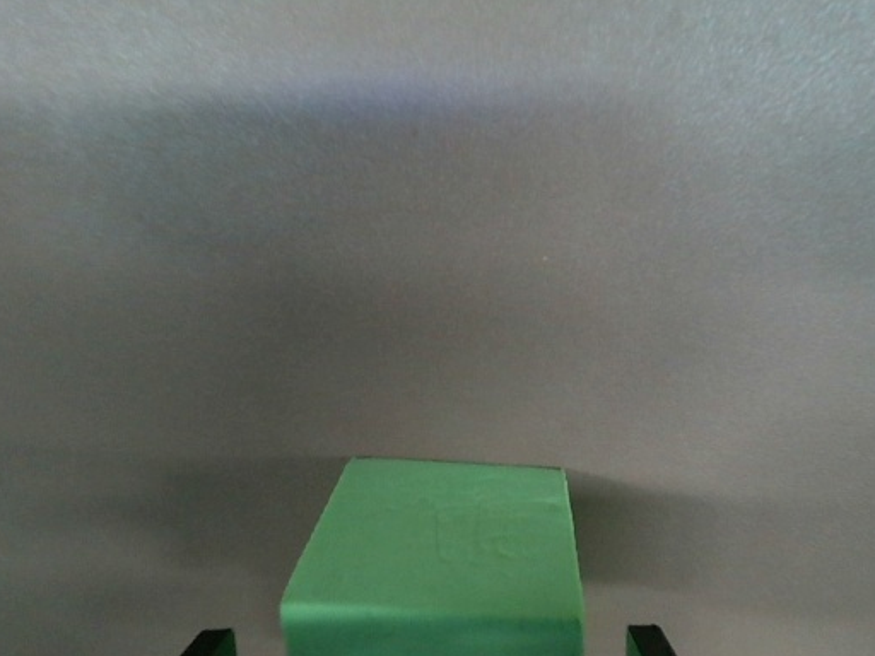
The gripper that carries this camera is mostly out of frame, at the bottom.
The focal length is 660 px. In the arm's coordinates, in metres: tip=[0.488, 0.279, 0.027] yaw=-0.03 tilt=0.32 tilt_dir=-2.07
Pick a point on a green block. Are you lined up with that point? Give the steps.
Green block: pixel (433, 605)
Going straight down, the gripper lands at: (434, 636)
Offset right in the picture ≈ 0.008 m
Offset up in the picture ≈ 0.036 m
Picture right, in the arm's axes = (cos(yaw), sin(yaw)) = (cos(-0.03), sin(-0.03)) = (1.000, -0.030)
Picture up, in the arm's axes = (-sin(yaw), cos(yaw)) = (0.030, 1.000)
Move = offset right · picture right + offset up · picture up = 0.008 · (1.000, -0.030) + 0.036 · (0.030, 1.000) = (0.009, 0.036) m
New position = tip + move = (0.488, 0.279) + (0.009, 0.036) = (0.497, 0.315) m
Length of the move = √(0.009² + 0.036²) = 0.037 m
Lined up (within 0.02 m)? 0.037 ≥ 0.02, so no
